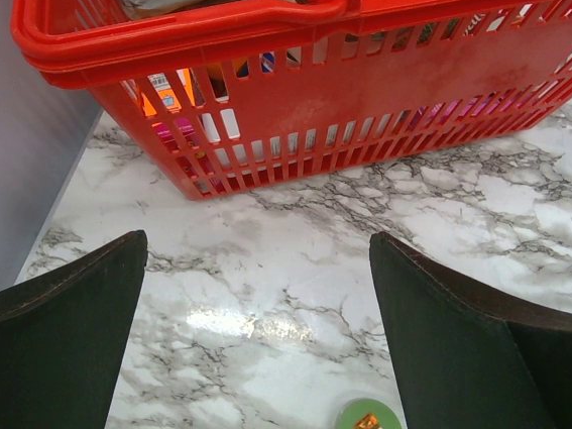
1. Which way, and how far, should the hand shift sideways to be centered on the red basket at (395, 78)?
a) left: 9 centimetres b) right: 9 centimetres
b)
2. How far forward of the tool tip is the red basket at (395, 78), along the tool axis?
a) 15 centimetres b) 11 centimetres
a)
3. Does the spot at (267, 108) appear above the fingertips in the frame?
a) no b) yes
b)
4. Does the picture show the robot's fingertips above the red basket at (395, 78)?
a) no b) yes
a)
